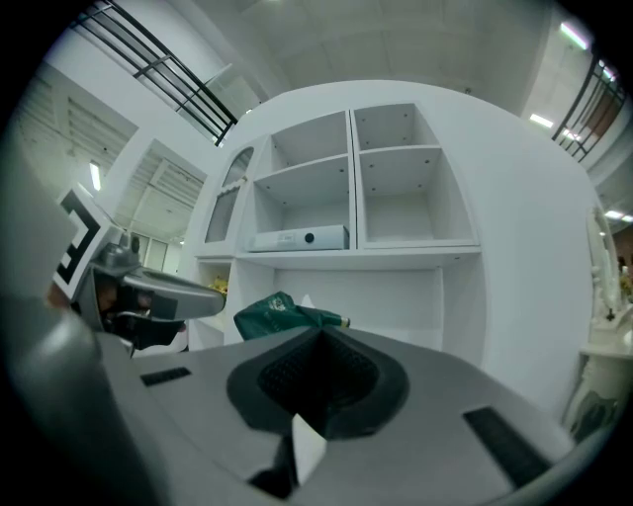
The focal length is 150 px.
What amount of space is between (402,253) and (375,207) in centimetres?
36.2

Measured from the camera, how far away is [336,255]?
34.7 centimetres

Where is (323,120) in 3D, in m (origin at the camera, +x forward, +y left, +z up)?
(0.551, -0.023, 0.600)

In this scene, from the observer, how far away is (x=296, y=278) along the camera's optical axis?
63.9 cm

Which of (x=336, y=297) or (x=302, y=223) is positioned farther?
(x=302, y=223)

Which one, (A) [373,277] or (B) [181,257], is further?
(B) [181,257]

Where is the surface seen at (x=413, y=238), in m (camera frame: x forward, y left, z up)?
(0.514, -0.362, 0.049)

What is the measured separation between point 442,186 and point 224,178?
94.8cm

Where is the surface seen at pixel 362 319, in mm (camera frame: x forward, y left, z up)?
(504, -158, -249)

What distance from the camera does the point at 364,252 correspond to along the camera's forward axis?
0.326 metres

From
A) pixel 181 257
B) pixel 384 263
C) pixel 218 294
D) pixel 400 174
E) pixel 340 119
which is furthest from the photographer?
pixel 181 257

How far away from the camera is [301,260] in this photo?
435 millimetres

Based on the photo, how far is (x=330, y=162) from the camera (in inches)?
17.76

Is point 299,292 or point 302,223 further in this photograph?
point 302,223

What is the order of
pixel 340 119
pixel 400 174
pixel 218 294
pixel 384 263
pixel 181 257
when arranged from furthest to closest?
pixel 181 257
pixel 340 119
pixel 400 174
pixel 384 263
pixel 218 294

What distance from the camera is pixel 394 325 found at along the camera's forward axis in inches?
18.13

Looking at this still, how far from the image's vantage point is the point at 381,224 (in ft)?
1.867

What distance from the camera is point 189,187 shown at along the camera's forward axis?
171.8cm

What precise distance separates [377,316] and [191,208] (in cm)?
334.2

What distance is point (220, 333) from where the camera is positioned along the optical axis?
2.023 ft

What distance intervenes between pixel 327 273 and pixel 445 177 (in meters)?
0.524

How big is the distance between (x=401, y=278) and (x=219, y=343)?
0.889 metres

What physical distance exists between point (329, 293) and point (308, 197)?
0.428 meters
